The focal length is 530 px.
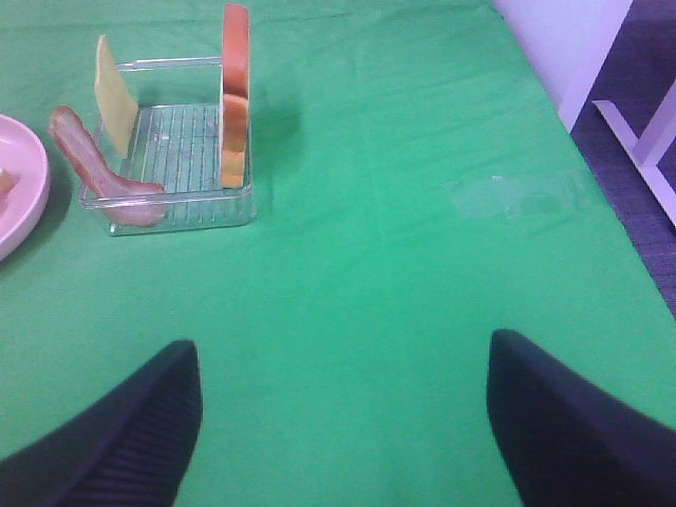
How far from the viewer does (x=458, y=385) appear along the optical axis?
361mm

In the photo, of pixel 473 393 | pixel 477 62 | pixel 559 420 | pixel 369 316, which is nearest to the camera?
pixel 559 420

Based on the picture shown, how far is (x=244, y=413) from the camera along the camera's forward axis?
0.35 m

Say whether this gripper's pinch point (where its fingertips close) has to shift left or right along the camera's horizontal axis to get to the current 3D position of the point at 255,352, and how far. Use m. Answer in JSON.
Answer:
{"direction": "left", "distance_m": 0.059}

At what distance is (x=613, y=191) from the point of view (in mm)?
1491

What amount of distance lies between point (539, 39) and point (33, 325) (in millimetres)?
623

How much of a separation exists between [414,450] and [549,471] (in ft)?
0.85

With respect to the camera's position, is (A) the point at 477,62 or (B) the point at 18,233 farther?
(A) the point at 477,62

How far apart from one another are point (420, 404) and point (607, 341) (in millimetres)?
147

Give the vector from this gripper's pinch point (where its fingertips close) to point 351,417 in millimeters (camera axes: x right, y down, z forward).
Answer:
(8, 88, 226)

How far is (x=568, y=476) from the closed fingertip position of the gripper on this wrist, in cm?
5.1

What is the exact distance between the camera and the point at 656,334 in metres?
0.39

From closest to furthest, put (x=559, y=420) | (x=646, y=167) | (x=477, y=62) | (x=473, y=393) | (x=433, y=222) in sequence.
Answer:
(x=559, y=420), (x=473, y=393), (x=433, y=222), (x=477, y=62), (x=646, y=167)

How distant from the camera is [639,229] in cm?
140.5

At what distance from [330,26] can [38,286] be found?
17.24 inches

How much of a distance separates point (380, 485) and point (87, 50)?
55.6cm

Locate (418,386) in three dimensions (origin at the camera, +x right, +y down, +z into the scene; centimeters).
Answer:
(5.5, 10.3, 36.0)

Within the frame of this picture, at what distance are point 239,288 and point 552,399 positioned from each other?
0.34 metres

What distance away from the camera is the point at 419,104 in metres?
0.56

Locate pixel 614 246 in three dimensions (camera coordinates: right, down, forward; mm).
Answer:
(228, 10, 440)

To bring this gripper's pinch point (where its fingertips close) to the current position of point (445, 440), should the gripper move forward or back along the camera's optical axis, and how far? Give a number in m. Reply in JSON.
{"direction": "forward", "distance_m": 0.218}

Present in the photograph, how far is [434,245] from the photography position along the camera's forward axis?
17.19 inches

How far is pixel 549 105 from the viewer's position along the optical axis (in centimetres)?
55.6

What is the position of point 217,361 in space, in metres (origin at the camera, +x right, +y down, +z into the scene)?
(-0.085, 0.089, 0.370)

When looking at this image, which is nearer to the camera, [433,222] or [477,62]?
[433,222]

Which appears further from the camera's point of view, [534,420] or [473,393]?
[473,393]

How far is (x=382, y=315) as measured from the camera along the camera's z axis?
39.5 cm
